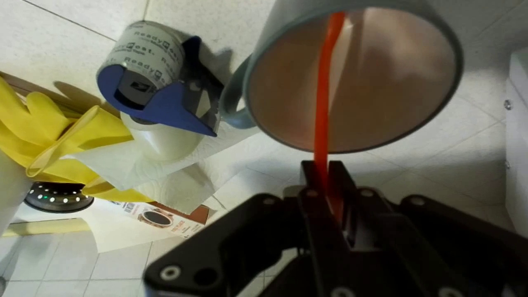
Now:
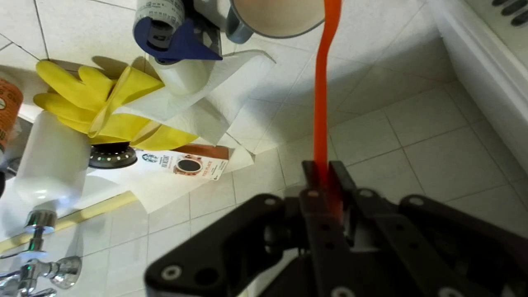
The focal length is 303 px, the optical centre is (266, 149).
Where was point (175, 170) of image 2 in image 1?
[139, 218]
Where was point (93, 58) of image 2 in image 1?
[55, 83]
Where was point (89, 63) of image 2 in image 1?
[49, 87]
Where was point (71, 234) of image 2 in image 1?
[8, 247]
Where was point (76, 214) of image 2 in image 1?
[20, 226]
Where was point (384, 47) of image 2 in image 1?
[429, 155]
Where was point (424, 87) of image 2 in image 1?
[459, 204]
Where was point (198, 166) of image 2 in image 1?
[167, 221]
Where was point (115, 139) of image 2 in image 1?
[65, 180]
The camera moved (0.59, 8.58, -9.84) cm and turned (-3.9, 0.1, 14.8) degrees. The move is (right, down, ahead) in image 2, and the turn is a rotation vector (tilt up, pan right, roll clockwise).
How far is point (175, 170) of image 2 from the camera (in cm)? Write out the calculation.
In image 1: (139, 218)
Lens distortion: small
Without the rotation = (139, 218) rotated by (3.9, -0.1, -14.8) degrees = (159, 226)
Disparity in y = 226 − 170 = 56 px
Pixels from centre = 226 − 149 = 77 px
Depth = (focal length × move down − pixels from centre × move ahead) ÷ disparity = (303 × 8.58 − 77 × (-9.84)) ÷ 56 = (2599.74 − (-757.68)) ÷ 56 = 3357.42 ÷ 56 = 60.0 cm
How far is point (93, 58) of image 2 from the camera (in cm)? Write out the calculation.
In image 1: (55, 83)
Lens distortion: small
Without the rotation = (55, 83) rotated by (3.9, -0.1, -14.8) degrees = (39, 119)
Disparity in y = 119 − 58 = 61 px
Pixels from centre = 119 − 149 = -30 px
Depth = (focal length × move down − pixels from centre × move ahead) ÷ disparity = (303 × 8.58 − (-30) × (-9.84)) ÷ 61 = (2599.74 − 295.2) ÷ 61 = 2304.54 ÷ 61 = 37.8 cm
